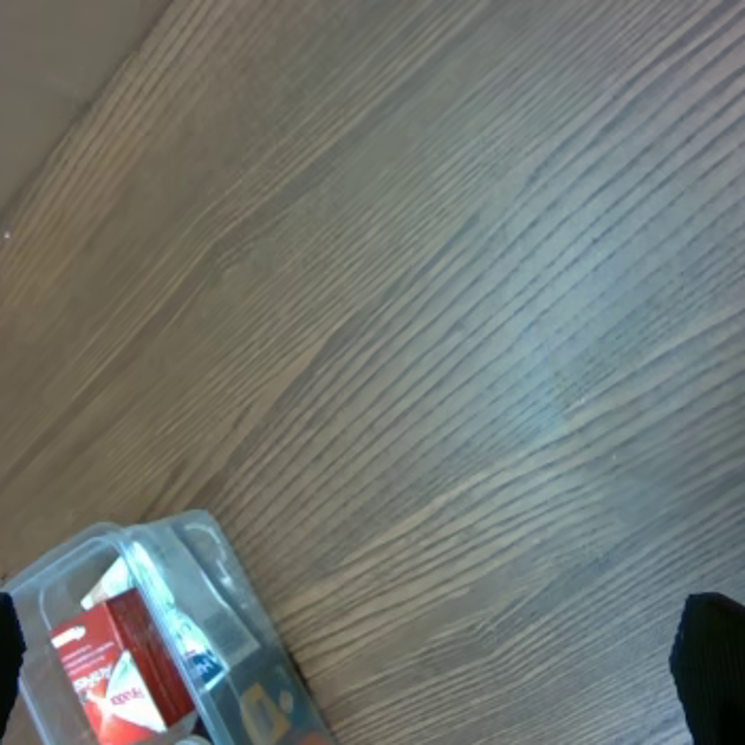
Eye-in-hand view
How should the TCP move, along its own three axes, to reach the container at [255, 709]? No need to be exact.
It's 0.05 metres left, 0.29 metres down and 0.22 metres forward.
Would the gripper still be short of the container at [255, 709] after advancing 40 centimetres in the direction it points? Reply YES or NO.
NO
